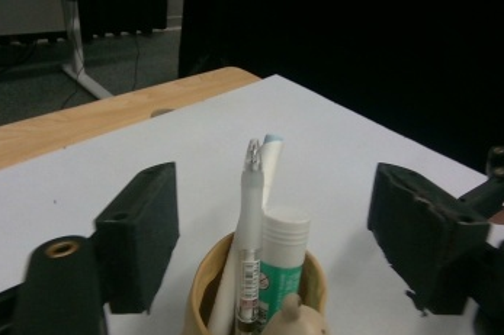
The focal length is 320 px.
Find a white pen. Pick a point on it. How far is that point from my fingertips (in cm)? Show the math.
Where the fingertips would meet: at (272, 195), depth ≈ 11.4 cm
White pen: at (249, 234), depth ≈ 16.2 cm
Forward = object depth - fingertip depth = 16.2 - 11.4 = 4.8 cm
Right of the fingertips ≈ -0.8 cm
Down from the fingertips ≈ 2.3 cm
Distance = sqrt(forward^2 + right^2 + down^2) = sqrt(4.8^2 + (-0.8)^2 + 2.3^2) = 5.4 cm
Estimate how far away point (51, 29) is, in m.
1.456
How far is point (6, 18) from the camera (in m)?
1.305
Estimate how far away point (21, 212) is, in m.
0.247
